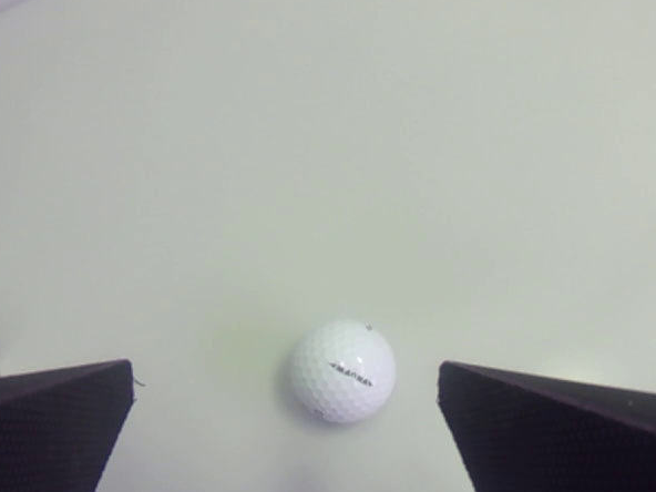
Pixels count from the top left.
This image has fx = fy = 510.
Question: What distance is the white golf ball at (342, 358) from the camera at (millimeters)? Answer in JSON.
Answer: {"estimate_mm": 193}

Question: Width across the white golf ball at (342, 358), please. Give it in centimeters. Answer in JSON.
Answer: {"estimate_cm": 4.1}

